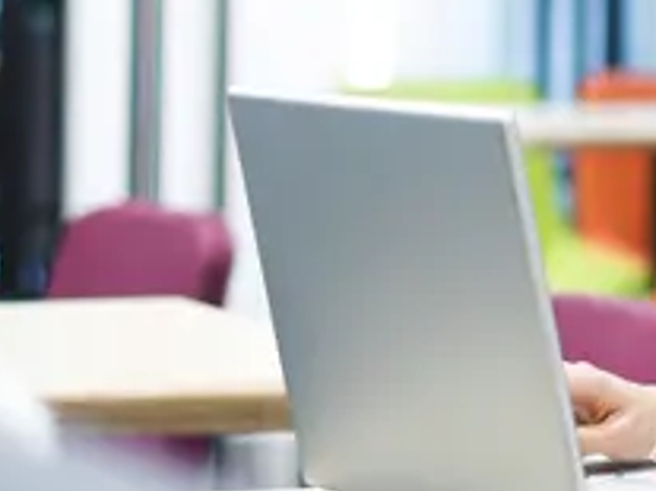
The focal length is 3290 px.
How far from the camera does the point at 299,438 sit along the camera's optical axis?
207cm

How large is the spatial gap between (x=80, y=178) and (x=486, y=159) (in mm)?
4876

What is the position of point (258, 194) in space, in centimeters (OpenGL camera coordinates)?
(-4, 3, -191)

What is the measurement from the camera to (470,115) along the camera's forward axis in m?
1.63

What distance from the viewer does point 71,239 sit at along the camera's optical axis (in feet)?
13.4

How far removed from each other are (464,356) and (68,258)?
7.67 ft

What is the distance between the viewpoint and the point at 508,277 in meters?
1.67

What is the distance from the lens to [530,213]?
1.64 m

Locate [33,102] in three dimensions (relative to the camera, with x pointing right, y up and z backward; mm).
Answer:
(-568, 275, -6406)

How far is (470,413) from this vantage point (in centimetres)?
179

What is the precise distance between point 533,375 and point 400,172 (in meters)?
0.13

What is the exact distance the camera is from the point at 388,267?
1.78m

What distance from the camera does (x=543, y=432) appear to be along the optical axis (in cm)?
173

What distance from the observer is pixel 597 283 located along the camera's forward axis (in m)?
6.03

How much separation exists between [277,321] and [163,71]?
437 cm

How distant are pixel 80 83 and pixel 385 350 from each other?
4645 mm

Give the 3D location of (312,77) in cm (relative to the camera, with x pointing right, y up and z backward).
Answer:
(-3, 32, -625)
